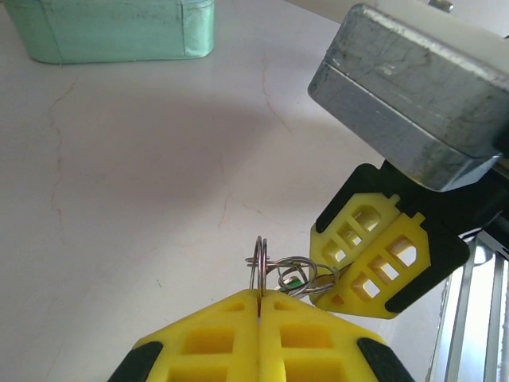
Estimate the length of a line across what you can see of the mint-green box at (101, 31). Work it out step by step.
True size ≈ 23.8 cm
Endpoints: (17, 31), (212, 31)
Apparent size = 212 − 17 = 195 px
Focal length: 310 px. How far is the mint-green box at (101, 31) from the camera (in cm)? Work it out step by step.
Depth = focal length × true size / apparent size = 310 × 23.8 / 195 = 37.8 cm
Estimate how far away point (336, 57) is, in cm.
7.1
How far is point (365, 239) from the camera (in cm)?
12.6
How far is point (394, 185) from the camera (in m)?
0.120
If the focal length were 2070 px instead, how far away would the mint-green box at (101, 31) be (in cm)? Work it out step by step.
Depth = focal length × true size / apparent size = 2070 × 23.8 / 195 = 252.6 cm
